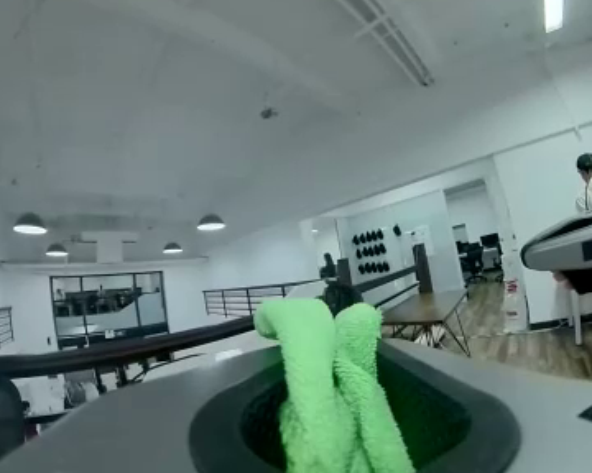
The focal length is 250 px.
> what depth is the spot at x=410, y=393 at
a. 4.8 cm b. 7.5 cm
b.
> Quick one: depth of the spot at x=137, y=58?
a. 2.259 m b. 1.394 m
a.
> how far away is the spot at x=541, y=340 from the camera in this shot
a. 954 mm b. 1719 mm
b.
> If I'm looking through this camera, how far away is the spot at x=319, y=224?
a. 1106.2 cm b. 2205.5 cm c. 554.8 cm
c.
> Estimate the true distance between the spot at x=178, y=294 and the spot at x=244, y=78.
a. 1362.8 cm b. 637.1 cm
b.
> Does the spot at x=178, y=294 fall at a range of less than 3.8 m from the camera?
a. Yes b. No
b.
